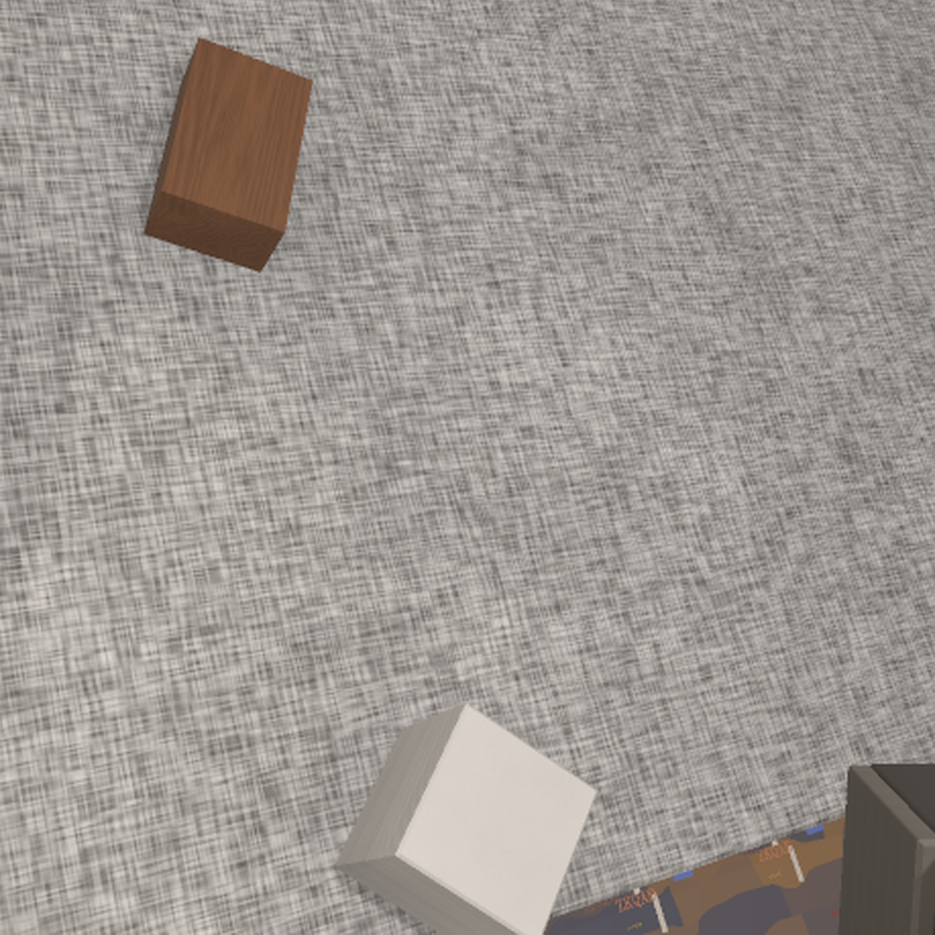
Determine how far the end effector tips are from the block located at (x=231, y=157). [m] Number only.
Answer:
0.342
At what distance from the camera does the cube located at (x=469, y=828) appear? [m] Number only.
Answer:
0.353
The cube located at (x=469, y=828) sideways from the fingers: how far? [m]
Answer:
0.024 right
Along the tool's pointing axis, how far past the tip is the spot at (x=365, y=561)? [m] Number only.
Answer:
0.293
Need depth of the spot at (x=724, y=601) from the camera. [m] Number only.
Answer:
0.488
